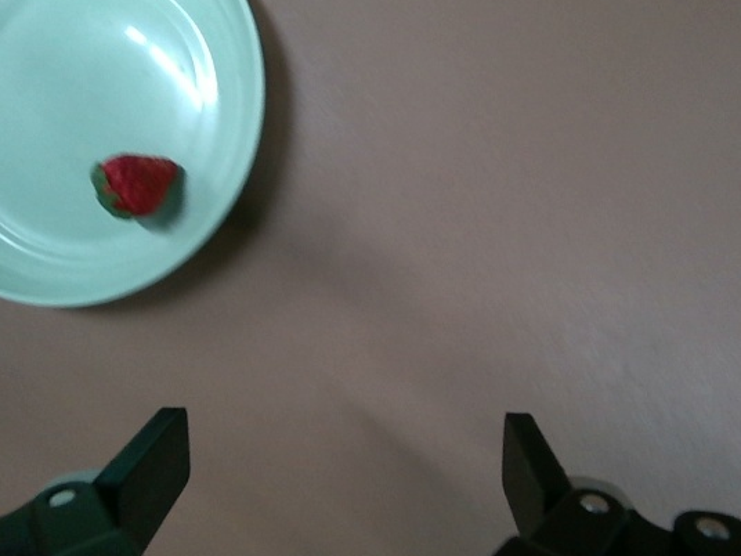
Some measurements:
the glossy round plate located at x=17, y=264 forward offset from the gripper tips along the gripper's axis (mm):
101
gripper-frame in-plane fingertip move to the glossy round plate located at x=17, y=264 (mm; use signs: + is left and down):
169, -41
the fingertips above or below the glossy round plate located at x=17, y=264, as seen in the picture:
below
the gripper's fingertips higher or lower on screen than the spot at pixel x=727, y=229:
lower
